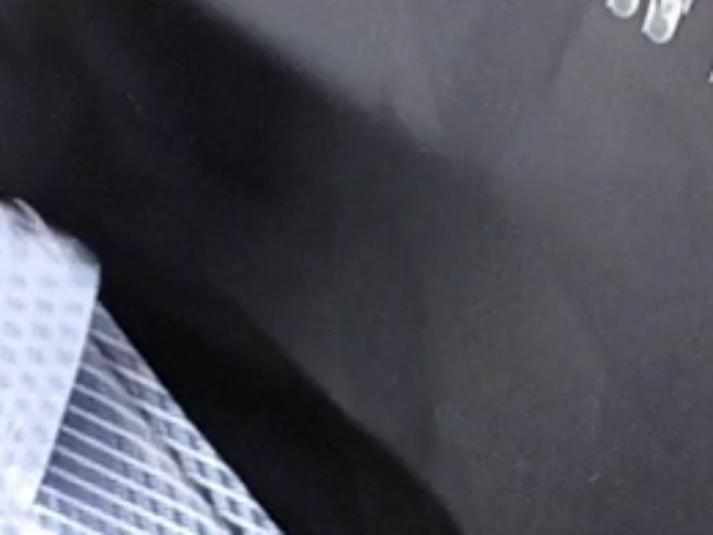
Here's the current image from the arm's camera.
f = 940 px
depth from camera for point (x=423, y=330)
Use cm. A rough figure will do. ~13 cm
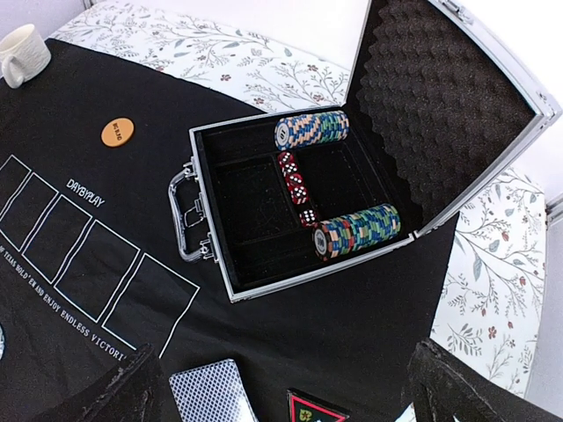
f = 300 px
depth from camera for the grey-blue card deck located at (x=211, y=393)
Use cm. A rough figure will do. ~23 cm
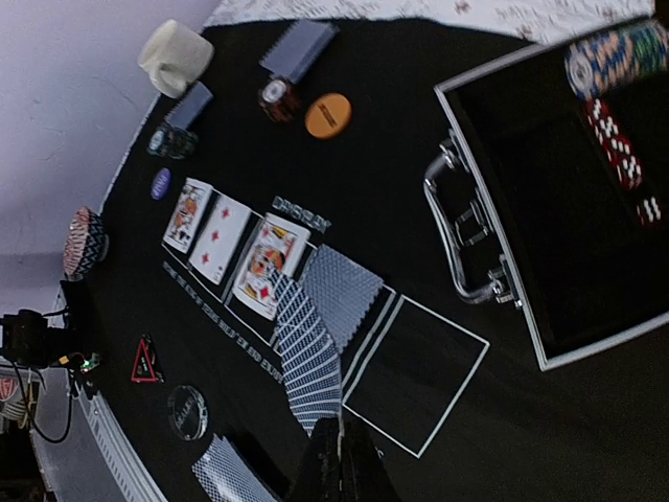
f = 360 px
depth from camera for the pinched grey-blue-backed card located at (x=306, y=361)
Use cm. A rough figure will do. ~12 cm
